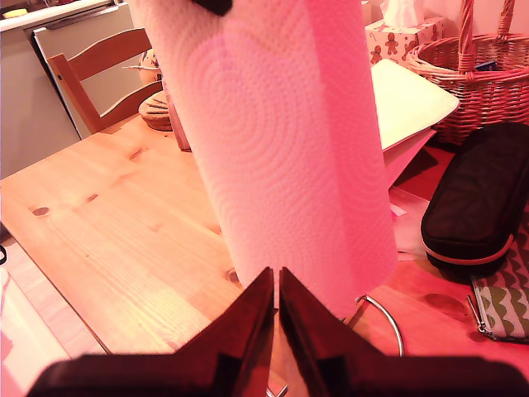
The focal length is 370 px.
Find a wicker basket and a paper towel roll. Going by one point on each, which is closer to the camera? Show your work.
Wicker basket: at (493, 97), depth ~ 47.6 cm
Paper towel roll: at (269, 78), depth ~ 16.1 cm
Depths: 16.1 < 47.6
Closer: paper towel roll
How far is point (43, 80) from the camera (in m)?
1.634
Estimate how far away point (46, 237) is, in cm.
55.5
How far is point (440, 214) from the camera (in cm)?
38.3
